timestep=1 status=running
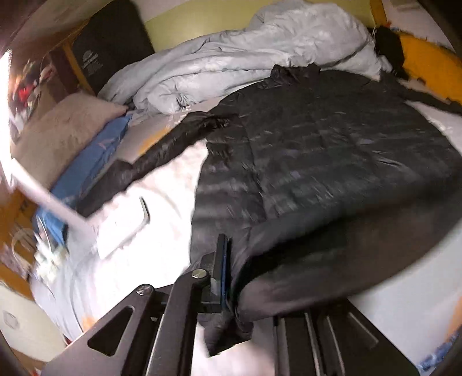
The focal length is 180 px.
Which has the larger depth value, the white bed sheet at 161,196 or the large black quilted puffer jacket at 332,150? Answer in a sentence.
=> Of the two, the white bed sheet at 161,196 and the large black quilted puffer jacket at 332,150, the farther is the white bed sheet.
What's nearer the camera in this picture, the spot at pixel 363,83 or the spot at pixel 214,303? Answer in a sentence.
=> In the comparison between the spot at pixel 363,83 and the spot at pixel 214,303, the closer to the camera is the spot at pixel 214,303.
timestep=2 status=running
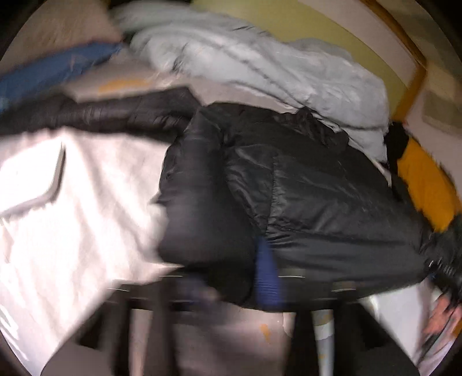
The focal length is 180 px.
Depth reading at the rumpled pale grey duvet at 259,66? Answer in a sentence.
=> Judging by eye, the rumpled pale grey duvet at 259,66 is 43.8cm from the camera.
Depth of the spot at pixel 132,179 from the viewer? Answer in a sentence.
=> The camera is separated from the spot at pixel 132,179 by 15.2cm.
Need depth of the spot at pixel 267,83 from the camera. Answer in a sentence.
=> The camera sees the spot at pixel 267,83 at a depth of 47.5cm.
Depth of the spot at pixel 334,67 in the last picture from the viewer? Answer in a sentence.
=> The camera's distance to the spot at pixel 334,67 in the last picture comes out to 46.6cm.
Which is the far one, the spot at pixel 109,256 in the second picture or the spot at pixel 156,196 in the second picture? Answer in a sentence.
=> Of the spot at pixel 109,256 in the second picture and the spot at pixel 156,196 in the second picture, the one farther from the camera is the spot at pixel 156,196 in the second picture.
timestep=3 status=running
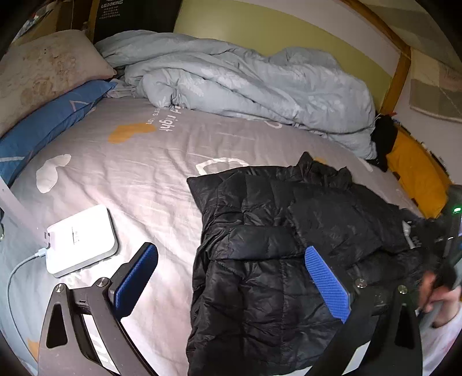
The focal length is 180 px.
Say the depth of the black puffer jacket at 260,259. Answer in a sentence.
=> The distance from the camera to the black puffer jacket at 260,259 is 19.1cm.
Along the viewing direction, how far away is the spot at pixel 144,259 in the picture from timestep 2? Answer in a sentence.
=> In camera coordinates, the spot at pixel 144,259 in the picture from timestep 2 has a depth of 11.0cm.
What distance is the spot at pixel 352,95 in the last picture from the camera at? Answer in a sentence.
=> Relative to the camera, the spot at pixel 352,95 in the last picture sits at a depth of 51.5cm.
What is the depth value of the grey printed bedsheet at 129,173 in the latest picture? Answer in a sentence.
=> The distance between the lens and the grey printed bedsheet at 129,173 in the latest picture is 29.9cm.
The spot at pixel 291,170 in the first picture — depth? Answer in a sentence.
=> The distance between the lens and the spot at pixel 291,170 in the first picture is 23.8cm.
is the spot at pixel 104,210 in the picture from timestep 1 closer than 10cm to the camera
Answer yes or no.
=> no
